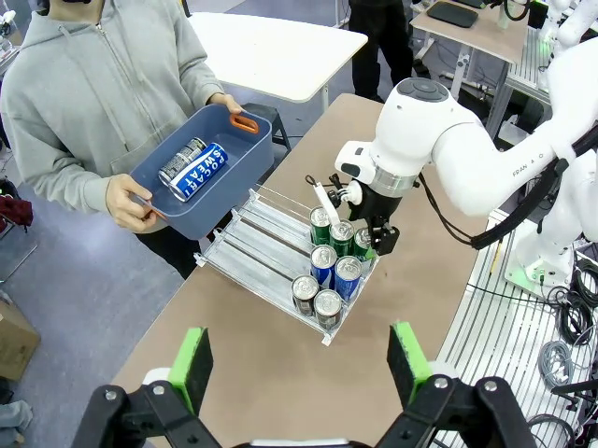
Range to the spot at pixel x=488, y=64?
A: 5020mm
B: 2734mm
B
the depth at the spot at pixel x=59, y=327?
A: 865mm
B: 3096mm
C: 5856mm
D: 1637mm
D
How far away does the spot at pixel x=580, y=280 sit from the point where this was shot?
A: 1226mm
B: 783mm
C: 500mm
B
